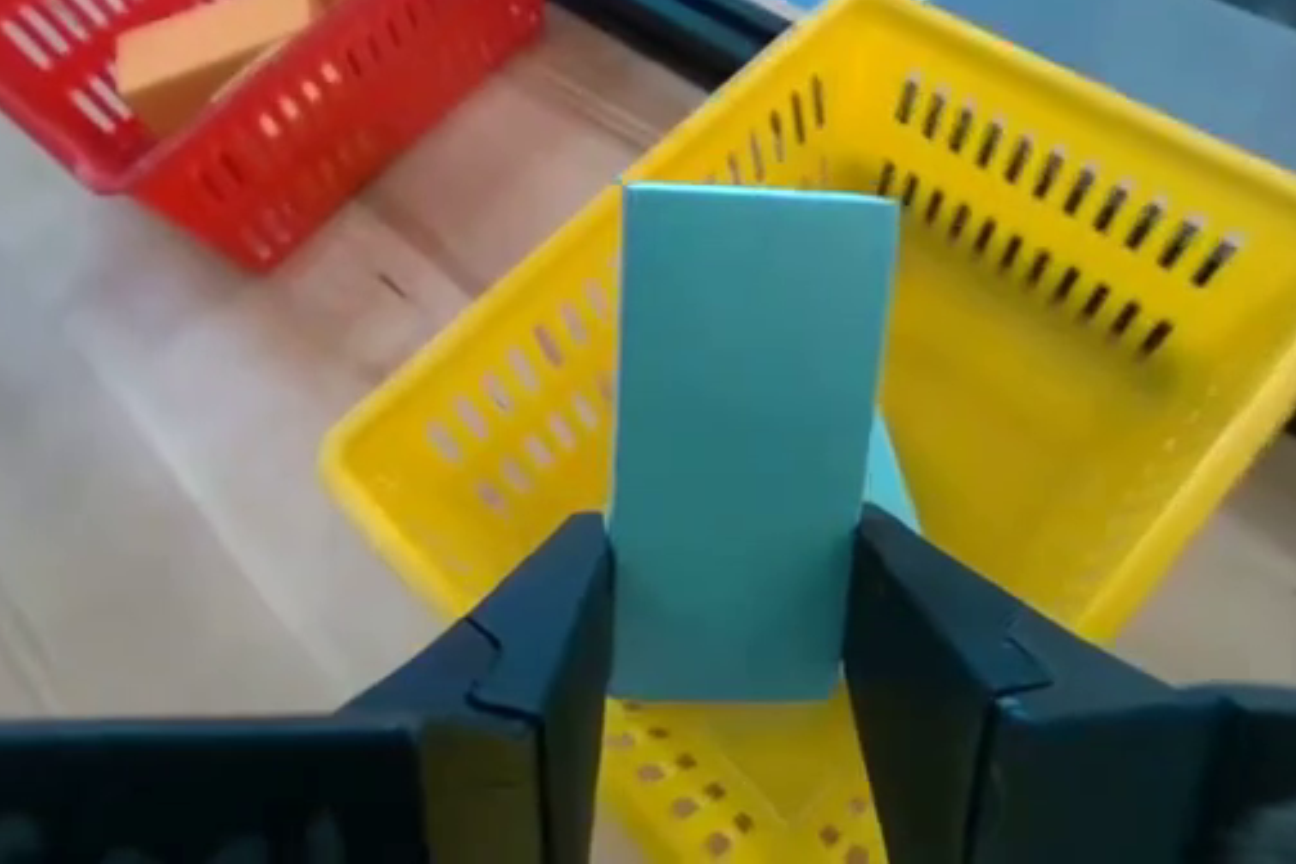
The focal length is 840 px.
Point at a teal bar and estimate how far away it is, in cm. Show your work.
Pixel: (749, 441)
Edges: (734, 703), (762, 190)
Span in pixels = sqrt((762 - 734)**2 + (703 - 190)**2) = 514 px
Physical span ~ 5.8 cm
Depth = focal length * physical span / span in pixels = 840 * 5.8 / 514 = 9.5 cm
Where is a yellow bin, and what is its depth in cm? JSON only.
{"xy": [1137, 348], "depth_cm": 18.5}
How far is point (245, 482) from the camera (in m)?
0.21
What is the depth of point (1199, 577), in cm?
17.0
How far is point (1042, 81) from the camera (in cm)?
16.4
